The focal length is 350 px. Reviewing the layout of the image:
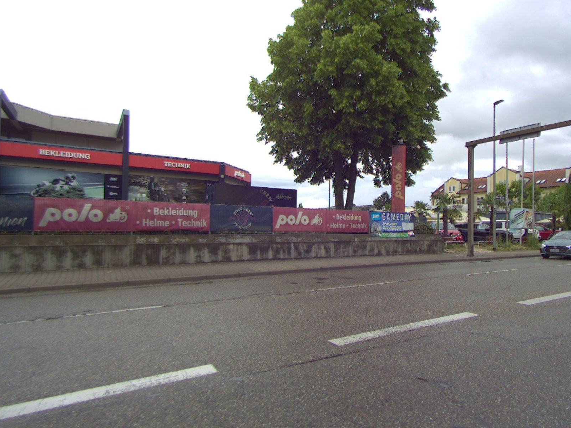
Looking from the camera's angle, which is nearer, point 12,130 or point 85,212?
point 85,212

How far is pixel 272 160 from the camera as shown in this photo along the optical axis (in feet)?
74.5

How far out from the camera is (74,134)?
33.1m

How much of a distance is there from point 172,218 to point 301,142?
10.1 meters

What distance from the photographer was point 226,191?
23470 mm

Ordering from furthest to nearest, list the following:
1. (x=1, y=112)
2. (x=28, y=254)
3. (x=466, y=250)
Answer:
(x=1, y=112), (x=466, y=250), (x=28, y=254)

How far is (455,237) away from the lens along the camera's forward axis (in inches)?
871

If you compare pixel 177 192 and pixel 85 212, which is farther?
pixel 177 192

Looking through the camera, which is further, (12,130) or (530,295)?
(12,130)

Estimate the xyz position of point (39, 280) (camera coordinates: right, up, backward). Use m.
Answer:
(-5.91, -1.55, -8.87)

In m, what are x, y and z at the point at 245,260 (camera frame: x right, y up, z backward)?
(-1.41, -1.59, -12.61)

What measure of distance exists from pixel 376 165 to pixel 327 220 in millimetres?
11868

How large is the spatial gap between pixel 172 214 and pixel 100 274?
10.4ft

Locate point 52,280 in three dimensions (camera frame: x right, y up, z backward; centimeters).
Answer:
(-557, -154, -879)

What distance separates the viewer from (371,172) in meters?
26.1

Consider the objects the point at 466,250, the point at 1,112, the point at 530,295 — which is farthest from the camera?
the point at 1,112

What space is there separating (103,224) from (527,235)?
84.5ft

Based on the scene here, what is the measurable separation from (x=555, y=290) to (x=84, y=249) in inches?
486

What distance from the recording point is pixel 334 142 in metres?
19.2

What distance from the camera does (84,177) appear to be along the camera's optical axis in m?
25.6

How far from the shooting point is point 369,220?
16.4 m

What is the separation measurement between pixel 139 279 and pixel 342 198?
601 inches

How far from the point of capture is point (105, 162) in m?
25.8
